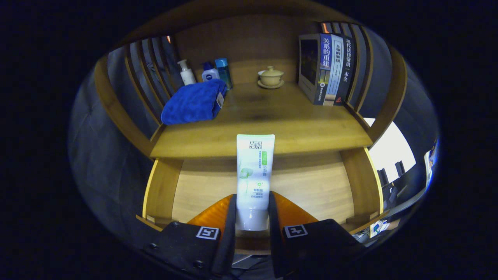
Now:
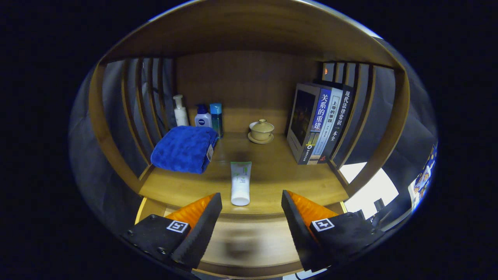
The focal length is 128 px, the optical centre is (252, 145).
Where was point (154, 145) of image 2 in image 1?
[163, 105]
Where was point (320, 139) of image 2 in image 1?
[332, 77]
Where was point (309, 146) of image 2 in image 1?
[321, 84]
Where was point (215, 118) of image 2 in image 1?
[223, 73]
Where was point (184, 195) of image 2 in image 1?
[196, 144]
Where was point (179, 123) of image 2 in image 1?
[186, 83]
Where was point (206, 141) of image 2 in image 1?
[214, 89]
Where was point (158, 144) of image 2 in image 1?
[167, 103]
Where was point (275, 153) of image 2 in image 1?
[288, 97]
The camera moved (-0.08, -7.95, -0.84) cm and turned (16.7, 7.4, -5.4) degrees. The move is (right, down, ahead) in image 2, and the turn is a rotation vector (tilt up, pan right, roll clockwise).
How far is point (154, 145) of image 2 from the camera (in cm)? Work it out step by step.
Same point in image 1: (163, 105)
Lens distortion: too large to triangulate
Depth ~ 30.4 cm
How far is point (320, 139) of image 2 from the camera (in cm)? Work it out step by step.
Same point in image 1: (332, 77)
Lens distortion: too large to triangulate
Depth ~ 30.6 cm
